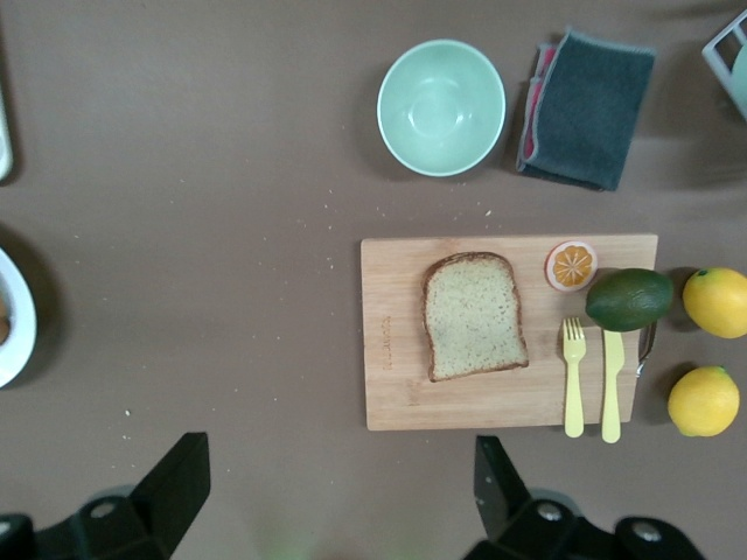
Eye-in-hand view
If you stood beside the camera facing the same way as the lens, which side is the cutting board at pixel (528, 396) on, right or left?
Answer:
Right.
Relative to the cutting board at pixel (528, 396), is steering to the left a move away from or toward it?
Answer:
Away from.
